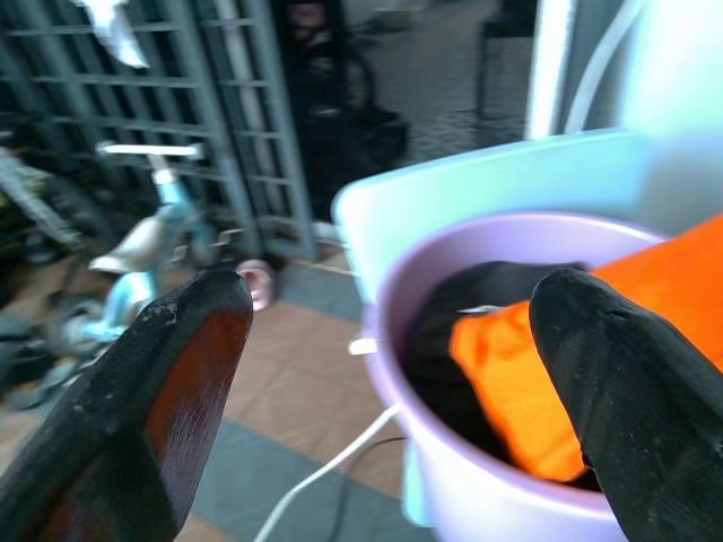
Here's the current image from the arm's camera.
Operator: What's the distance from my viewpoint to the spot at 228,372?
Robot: ~3.5 in
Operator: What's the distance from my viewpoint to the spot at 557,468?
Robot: ~11.2 in
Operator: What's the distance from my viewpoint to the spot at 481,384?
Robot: ~13.2 in
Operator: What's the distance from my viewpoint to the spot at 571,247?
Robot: ~19.8 in
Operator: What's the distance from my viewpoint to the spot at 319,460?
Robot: ~37.0 in
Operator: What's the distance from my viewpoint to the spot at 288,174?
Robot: ~48.1 in
